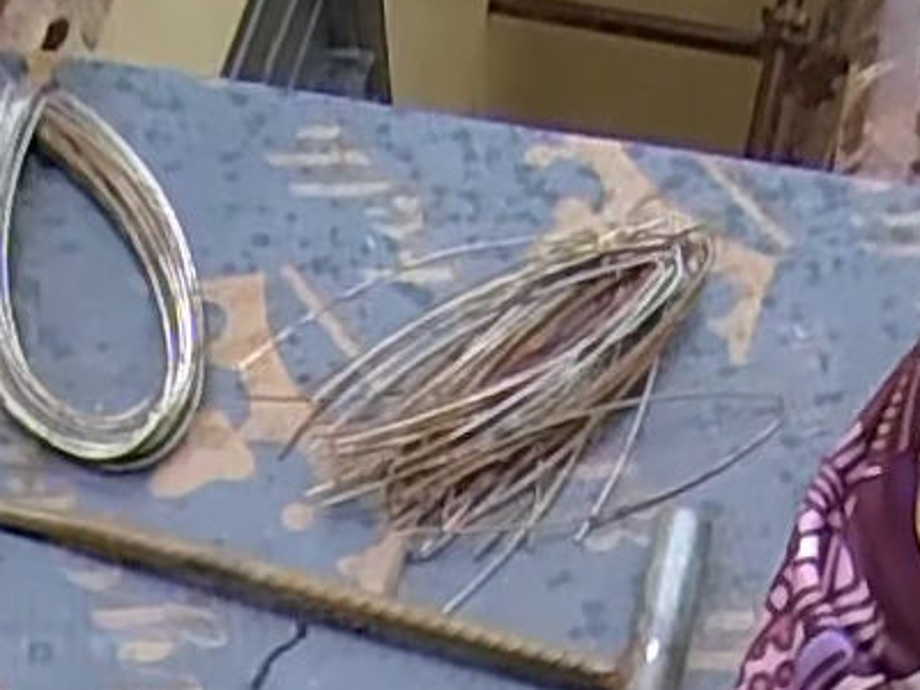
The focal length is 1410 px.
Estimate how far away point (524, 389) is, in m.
0.52
